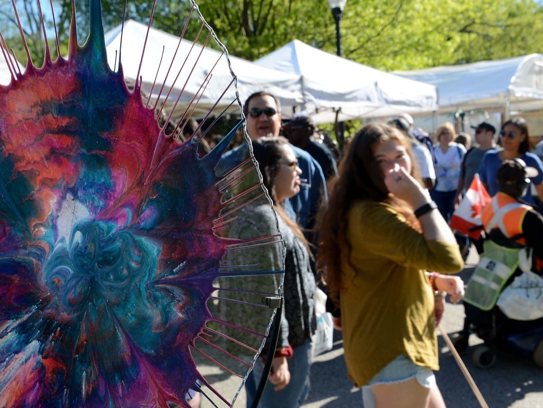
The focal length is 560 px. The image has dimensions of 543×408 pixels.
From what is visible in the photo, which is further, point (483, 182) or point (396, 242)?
point (483, 182)

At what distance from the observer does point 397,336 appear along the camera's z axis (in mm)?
2264

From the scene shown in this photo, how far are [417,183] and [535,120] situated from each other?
22668mm

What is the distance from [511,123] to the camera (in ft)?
19.8

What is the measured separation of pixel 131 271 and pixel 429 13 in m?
19.7

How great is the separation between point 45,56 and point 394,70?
1854 cm

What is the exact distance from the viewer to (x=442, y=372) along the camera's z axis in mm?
4547

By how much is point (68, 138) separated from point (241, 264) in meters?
0.36

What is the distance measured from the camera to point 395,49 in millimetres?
17623

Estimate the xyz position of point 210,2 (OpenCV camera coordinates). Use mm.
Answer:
(-1566, -5108, 14269)

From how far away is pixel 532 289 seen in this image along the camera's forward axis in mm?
4357

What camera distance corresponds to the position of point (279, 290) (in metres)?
0.98

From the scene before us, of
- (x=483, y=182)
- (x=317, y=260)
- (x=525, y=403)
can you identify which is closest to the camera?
(x=317, y=260)

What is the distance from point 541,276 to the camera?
15.1 ft

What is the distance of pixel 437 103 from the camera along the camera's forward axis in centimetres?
1059

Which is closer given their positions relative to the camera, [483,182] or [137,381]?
[137,381]

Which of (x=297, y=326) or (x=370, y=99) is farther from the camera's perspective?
(x=370, y=99)

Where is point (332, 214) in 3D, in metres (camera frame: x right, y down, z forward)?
(0.27, 0.04, 2.53)

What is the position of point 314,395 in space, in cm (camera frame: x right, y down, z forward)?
(31, 141, 419)

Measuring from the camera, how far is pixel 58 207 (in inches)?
28.1

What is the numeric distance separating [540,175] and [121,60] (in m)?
6.02

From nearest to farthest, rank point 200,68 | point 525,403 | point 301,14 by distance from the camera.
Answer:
1. point 200,68
2. point 525,403
3. point 301,14

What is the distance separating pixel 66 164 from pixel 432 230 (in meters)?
1.82
